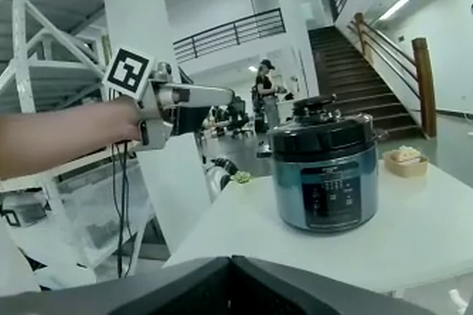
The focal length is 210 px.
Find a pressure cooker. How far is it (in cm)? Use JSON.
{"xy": [323, 153], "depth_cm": 37.9}
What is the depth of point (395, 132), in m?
2.476
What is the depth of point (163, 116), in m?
0.314
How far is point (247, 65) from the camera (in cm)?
672.5
